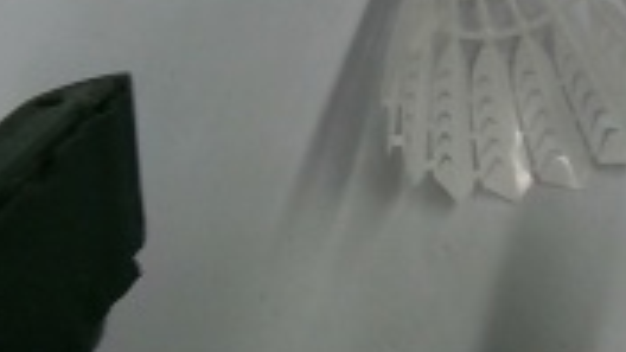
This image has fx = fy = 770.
Prompt: How far is pixel (37, 161) from me, looking through this camera? [inches]
Response: 3.1 inches.

Prompt: What's the depth to pixel (581, 190)? [inches]
Response: Maybe 5.8 inches.

Prompt: Out of pixel (158, 186) and pixel (5, 286), which is closer in?
Response: Pixel (5, 286) is closer.

Prompt: Camera-to-pixel (563, 151) range? [inches]
Response: Close to 5.9 inches.

Prompt: Distance from camera to pixel (279, 97): does it exceed 5 inches?
Response: Yep

Prompt: Looking at this photo, what's the depth of pixel (485, 58)? [inches]
Response: It's 6.2 inches away.

